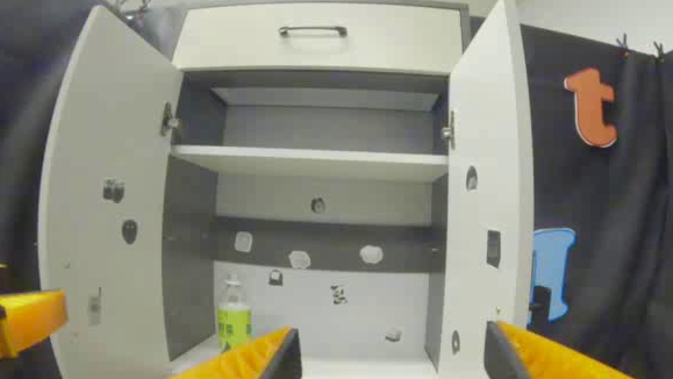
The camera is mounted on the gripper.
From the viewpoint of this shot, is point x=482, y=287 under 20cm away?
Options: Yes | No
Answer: No
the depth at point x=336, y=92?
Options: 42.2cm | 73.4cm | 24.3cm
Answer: 73.4cm
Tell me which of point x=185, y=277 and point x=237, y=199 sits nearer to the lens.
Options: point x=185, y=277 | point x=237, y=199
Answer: point x=185, y=277
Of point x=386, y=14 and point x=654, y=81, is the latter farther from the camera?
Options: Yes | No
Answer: Yes
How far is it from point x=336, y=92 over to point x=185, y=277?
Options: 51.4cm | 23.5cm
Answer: 51.4cm
